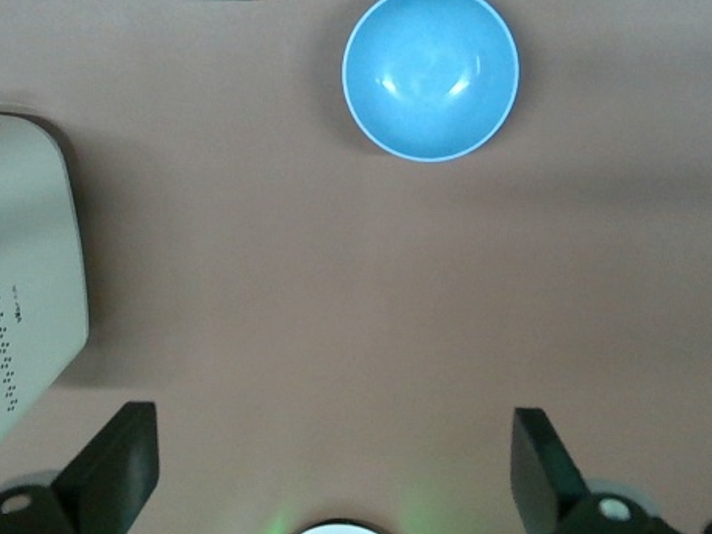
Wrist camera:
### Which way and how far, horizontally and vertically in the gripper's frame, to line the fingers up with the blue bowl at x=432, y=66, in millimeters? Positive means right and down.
(59, -153)

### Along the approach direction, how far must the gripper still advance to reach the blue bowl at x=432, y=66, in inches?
13.9

